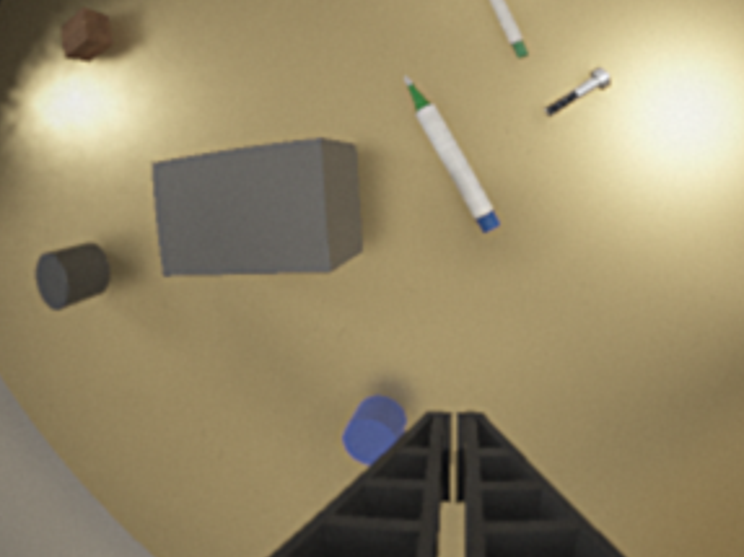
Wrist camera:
To be in line with the box at <260, 208>, the fingertips should slide 4.3 inches to the left.
Along where the gripper points, the separation between its tips and the bolt is 7.3 inches.
The gap between the jaw tips and the cylinder at <71, 275> is about 14.0 inches.
The TCP must translate sideways to align with the cylinder at <374, 428>, by 2.2 inches to the left.
The separation between the fingertips and the marker at <454, 161> measures 8.0 inches.
